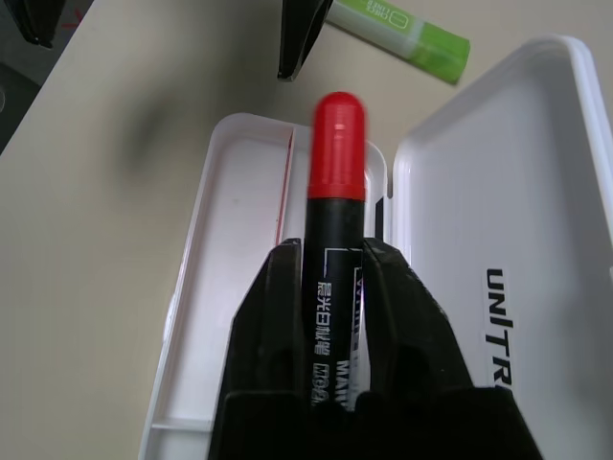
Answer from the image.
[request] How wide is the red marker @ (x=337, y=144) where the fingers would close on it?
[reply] approximately 1.7 centimetres
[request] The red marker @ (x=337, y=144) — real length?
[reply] approximately 9.1 centimetres
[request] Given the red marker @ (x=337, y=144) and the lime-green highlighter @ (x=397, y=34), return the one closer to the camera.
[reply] the red marker
